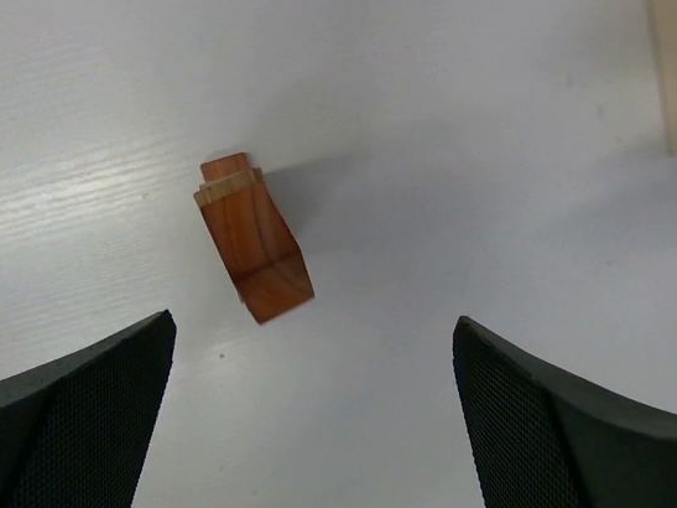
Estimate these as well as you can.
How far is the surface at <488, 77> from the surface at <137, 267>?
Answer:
28.3 cm.
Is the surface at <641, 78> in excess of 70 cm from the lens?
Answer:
No.
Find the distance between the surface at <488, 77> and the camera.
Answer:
35.8 cm.
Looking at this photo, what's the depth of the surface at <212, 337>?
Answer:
34.1 cm.
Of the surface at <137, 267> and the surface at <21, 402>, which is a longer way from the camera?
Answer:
The surface at <137, 267>.
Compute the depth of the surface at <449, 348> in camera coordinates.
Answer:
38.4 cm.
